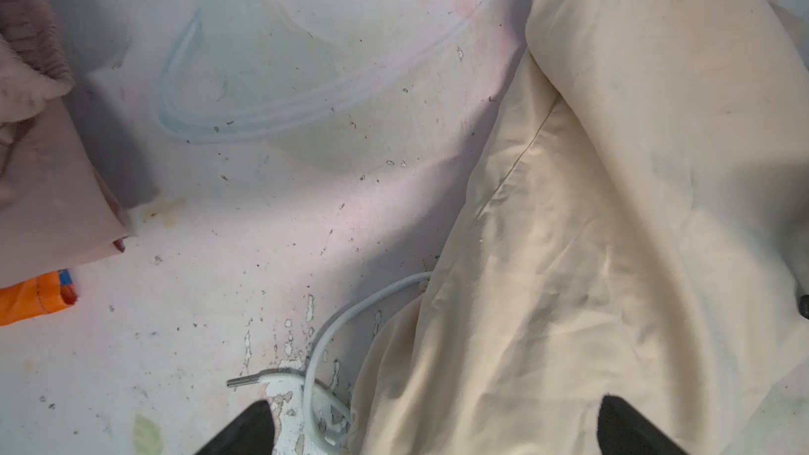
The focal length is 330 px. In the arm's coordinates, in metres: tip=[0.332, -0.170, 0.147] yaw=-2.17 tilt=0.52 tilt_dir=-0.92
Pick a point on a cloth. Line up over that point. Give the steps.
Cloth: at (646, 231)
Where the gripper would land: (395, 301)
Error right in the image ≈ 0.145 m
Error up in the image ≈ 0.045 m
Image right, in the arm's axes = (cos(yaw), sin(yaw)) = (cos(-2.17), sin(-2.17)) = (-0.564, -0.826)
Image up, in the arm's axes = (-sin(yaw), cos(yaw)) = (0.826, -0.564)
Move = error right × image right + error up × image up = 0.145 × (-0.564, -0.826) + 0.045 × (0.826, -0.564) = (-0.045, -0.145) m
Goal = tip + move = (0.332, -0.170) + (-0.045, -0.145) = (0.287, -0.315) m
Length of the move = √((-0.045)² + (-0.145)²) = 0.152 m
Lined up already (within 0.02 m)? 0.152 ≥ 0.02, so no
